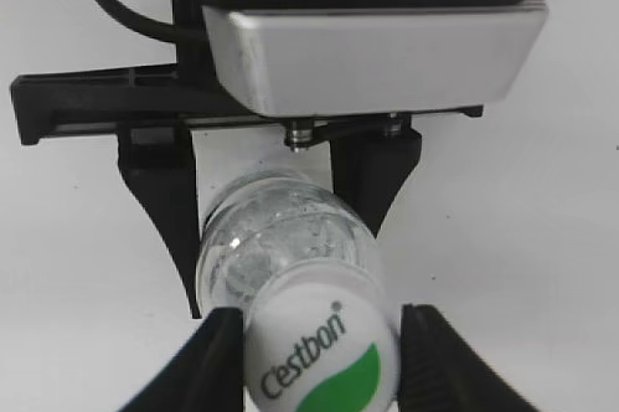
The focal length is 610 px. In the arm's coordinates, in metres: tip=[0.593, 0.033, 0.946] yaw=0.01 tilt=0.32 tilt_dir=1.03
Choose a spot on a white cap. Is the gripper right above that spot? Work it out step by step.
White cap: at (324, 377)
Going straight down, the gripper lands at: (324, 354)
Offset right in the picture ≈ -0.002 m
Offset up in the picture ≈ -0.002 m
Picture right, in the arm's axes = (cos(yaw), sin(yaw)) = (cos(0.01), sin(0.01)) = (1.000, 0.010)
Picture up, in the arm's axes = (-sin(yaw), cos(yaw)) = (-0.010, 1.000)
Move = offset right * picture right + offset up * picture up = -0.002 * (1.000, 0.010) + (-0.002) * (-0.010, 1.000) = (-0.002, -0.002) m
Goal = tip + move = (0.593, 0.033) + (-0.002, -0.002) = (0.591, 0.031) m
Length of the move = sqrt((-0.002)^2 + (-0.002)^2) = 0.003 m
Lined up (within 0.02 m)? 0.003 < 0.02, so yes
